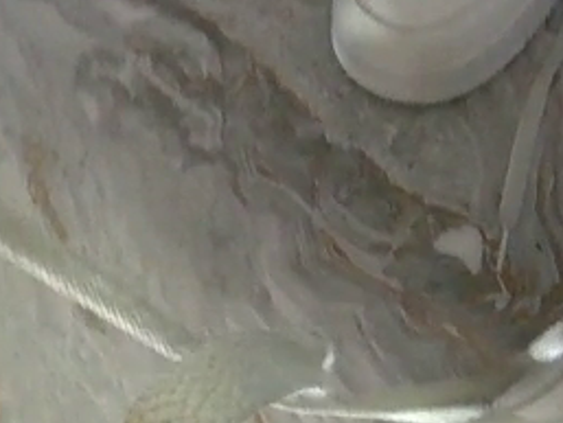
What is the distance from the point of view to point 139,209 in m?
0.416

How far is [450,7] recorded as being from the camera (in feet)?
1.221

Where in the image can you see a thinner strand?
(29, 259)

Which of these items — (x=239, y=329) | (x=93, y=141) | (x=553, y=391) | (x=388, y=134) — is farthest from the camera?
(x=93, y=141)

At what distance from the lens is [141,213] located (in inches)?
16.33

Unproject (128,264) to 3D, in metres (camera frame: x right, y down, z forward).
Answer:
(-0.074, 0.025, 0.405)

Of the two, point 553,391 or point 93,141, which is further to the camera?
point 93,141

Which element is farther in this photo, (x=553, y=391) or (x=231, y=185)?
(x=231, y=185)

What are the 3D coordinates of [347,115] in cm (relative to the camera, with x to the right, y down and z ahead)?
(3.0, -4.6, 41.8)

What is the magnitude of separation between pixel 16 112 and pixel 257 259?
0.166m

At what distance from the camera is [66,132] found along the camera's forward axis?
444 millimetres

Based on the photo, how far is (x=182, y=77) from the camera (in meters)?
0.445

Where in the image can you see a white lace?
(200, 417)

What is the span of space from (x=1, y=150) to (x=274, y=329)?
184mm

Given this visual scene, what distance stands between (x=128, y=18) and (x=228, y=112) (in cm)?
9.1

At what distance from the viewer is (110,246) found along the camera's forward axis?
410 millimetres

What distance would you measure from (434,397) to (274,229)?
0.102 meters

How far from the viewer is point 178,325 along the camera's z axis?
0.382 metres

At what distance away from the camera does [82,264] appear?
40.4 cm
